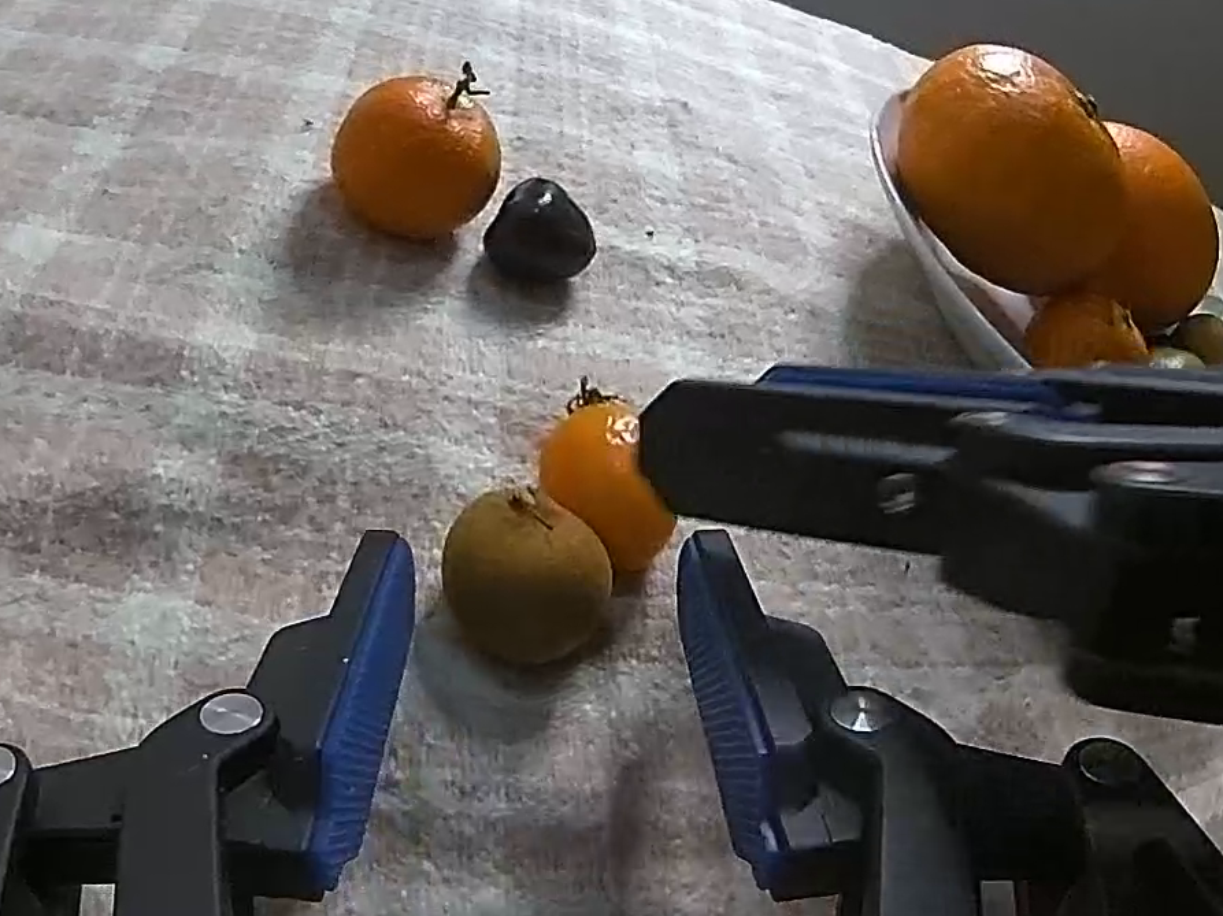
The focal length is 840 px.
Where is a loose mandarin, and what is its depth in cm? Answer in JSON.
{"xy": [417, 156], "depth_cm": 17.0}
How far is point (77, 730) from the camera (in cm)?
9.5
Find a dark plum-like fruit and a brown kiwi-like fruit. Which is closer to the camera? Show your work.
Dark plum-like fruit: at (540, 236), depth: about 18.1 cm
Brown kiwi-like fruit: at (526, 578), depth: about 11.7 cm
Compare the depths: 11.7 < 18.1
Closer to the camera: brown kiwi-like fruit
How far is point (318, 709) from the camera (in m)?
0.08
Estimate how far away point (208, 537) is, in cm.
12.3
